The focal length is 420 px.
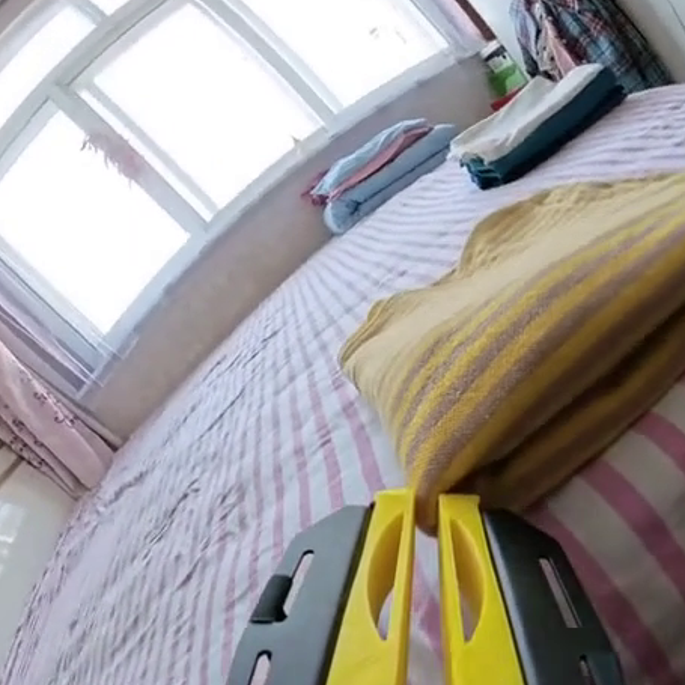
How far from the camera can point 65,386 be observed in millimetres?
2271

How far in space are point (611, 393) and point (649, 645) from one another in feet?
0.444

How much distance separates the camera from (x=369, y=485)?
332 millimetres

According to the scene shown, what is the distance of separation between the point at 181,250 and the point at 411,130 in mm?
1461

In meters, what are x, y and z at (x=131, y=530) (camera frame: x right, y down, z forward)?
(-0.539, 0.418, 0.913)

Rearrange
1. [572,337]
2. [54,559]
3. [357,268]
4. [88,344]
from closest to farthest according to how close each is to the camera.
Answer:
[572,337] < [357,268] < [54,559] < [88,344]

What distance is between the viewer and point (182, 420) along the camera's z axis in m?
1.393

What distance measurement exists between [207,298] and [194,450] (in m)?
1.507

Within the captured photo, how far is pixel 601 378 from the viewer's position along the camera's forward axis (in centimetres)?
19.8

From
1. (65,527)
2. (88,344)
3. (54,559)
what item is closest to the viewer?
(54,559)

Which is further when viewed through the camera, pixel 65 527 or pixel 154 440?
pixel 65 527

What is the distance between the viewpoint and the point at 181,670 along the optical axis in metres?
0.328

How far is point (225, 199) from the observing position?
2539mm

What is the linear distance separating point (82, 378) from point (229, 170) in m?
1.468

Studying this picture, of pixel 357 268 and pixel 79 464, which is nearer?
pixel 357 268

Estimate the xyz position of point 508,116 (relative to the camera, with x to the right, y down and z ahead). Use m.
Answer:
(0.371, -0.586, 0.964)

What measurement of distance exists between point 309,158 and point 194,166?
72.3 cm

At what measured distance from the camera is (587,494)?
18.0 cm

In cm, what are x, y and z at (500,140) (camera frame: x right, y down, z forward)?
(30.6, -44.5, 83.8)

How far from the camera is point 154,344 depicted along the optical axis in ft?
7.712

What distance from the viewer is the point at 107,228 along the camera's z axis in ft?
8.150

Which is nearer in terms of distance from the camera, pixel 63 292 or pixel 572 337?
pixel 572 337

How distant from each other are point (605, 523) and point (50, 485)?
2782 millimetres
